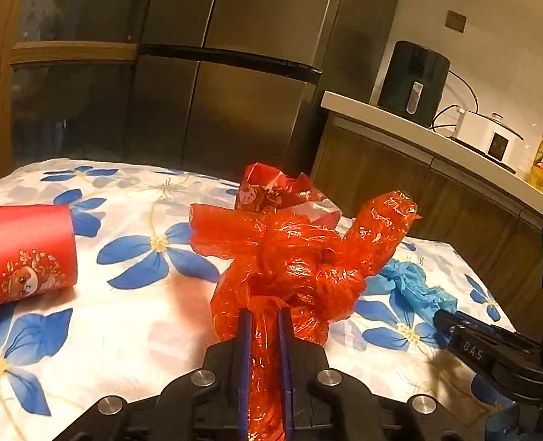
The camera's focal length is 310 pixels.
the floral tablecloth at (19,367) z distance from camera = 4.0 inches
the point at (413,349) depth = 7.9 inches
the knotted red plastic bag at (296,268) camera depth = 5.0 inches
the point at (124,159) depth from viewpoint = 44.4 inches
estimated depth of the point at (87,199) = 10.7 inches
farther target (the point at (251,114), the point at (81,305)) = the point at (251,114)
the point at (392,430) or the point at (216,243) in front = the point at (392,430)
